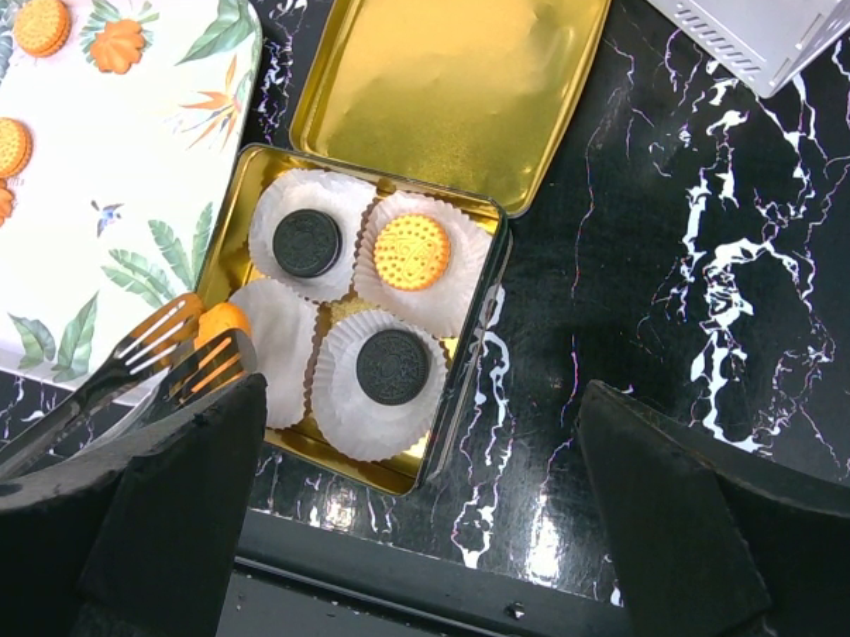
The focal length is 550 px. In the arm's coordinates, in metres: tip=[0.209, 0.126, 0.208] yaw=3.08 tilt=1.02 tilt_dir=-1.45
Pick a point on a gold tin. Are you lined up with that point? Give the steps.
Gold tin: at (491, 279)
Where the gripper would land if lowered straight down: (510, 391)
Gap right in the image ≈ -0.004 m
Gap up in the image ≈ 0.061 m
Image right, in the arm's axes = (cos(yaw), sin(yaw)) = (cos(3.08), sin(3.08)) = (-0.998, 0.062)
Image up, in the arm's axes = (-sin(yaw), cos(yaw)) = (-0.062, -0.998)
Move = gap right × image right + gap up × image up = -0.004 × (-0.998, 0.062) + 0.061 × (-0.062, -0.998) = (0.000, -0.061) m
New position = tip + move = (0.209, 0.126) + (0.000, -0.061) = (0.209, 0.065) m
Length of the move = √(0.000² + (-0.061)²) = 0.061 m
Lined up (within 0.02 m)? 0.061 ≥ 0.02, so no
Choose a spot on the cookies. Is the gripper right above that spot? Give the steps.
Cookies: at (306, 243)
Where the gripper would land if lowered straight down: (510, 391)
Gap right in the image ≈ -0.126 m
Gap up in the image ≈ 0.096 m
Image right, in the arm's axes = (cos(yaw), sin(yaw)) = (cos(3.08), sin(3.08)) = (-0.998, 0.062)
Image up, in the arm's axes = (-sin(yaw), cos(yaw)) = (-0.062, -0.998)
Move = gap right × image right + gap up × image up = -0.126 × (-0.998, 0.062) + 0.096 × (-0.062, -0.998) = (0.120, -0.104) m
New position = tip + move = (0.209, 0.126) + (0.120, -0.104) = (0.329, 0.022) m
Length of the move = √(0.120² + (-0.104)²) = 0.159 m
Lined up (within 0.02 m)? 0.159 ≥ 0.02, so no
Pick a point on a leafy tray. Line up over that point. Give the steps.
Leafy tray: at (148, 175)
Where the gripper would land if lowered straight down: (510, 391)
Gap right in the image ≈ -0.262 m
Gap up in the image ≈ 0.160 m
Image right, in the arm's axes = (cos(yaw), sin(yaw)) = (cos(3.08), sin(3.08)) = (-0.998, 0.062)
Image up, in the arm's axes = (-sin(yaw), cos(yaw)) = (-0.062, -0.998)
Move = gap right × image right + gap up × image up = -0.262 × (-0.998, 0.062) + 0.160 × (-0.062, -0.998) = (0.252, -0.176) m
New position = tip + move = (0.209, 0.126) + (0.252, -0.176) = (0.461, -0.050) m
Length of the move = √(0.252² + (-0.176)²) = 0.307 m
Lined up to begin with (within 0.02 m)? 0.307 ≥ 0.02, so no
